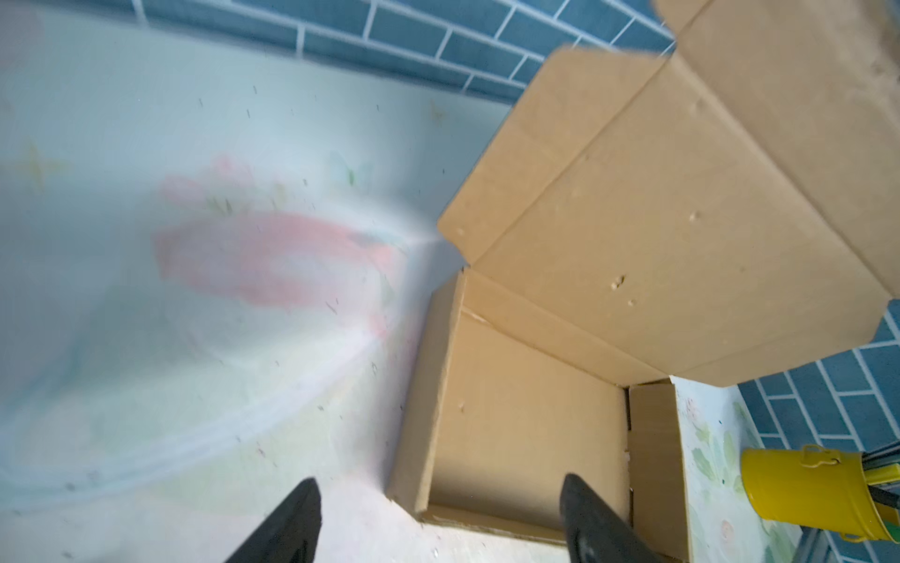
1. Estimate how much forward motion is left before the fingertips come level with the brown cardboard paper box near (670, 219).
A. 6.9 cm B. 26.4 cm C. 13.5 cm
C.
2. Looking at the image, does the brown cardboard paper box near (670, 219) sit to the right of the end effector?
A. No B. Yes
B.
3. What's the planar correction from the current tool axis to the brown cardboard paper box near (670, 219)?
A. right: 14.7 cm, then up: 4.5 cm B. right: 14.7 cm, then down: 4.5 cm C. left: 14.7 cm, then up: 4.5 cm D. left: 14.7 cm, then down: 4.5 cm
A.
